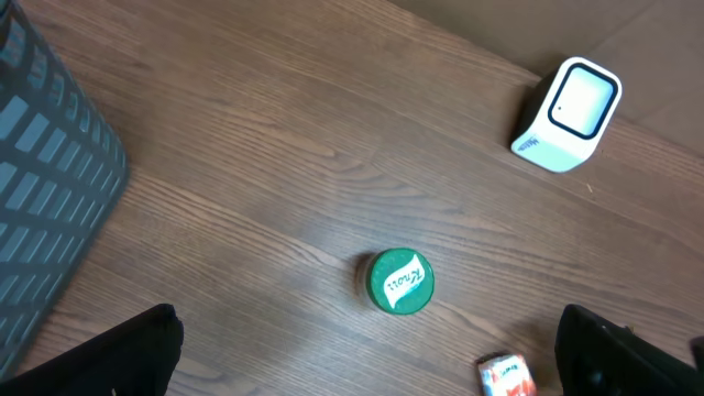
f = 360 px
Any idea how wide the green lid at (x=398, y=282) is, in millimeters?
68 millimeters
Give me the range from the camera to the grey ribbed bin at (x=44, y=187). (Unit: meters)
0.255 meters
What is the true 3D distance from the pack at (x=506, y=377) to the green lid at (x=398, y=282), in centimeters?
19.3 centimeters
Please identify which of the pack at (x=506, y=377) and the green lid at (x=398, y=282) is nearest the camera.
the green lid
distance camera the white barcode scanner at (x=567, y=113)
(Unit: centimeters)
45.0 centimeters
